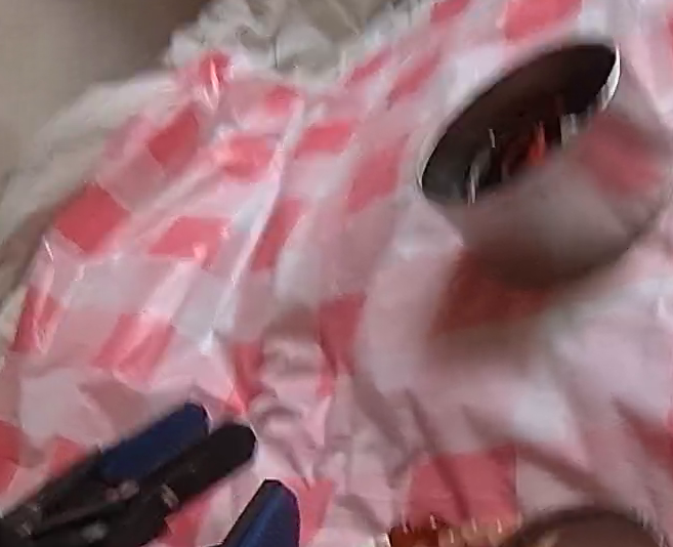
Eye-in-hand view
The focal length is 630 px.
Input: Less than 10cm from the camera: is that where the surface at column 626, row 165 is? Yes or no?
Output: No
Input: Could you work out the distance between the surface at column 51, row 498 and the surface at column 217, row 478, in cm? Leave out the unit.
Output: 9.6
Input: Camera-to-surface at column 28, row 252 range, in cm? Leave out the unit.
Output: 56.5
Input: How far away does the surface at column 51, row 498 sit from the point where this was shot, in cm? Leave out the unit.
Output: 24.5
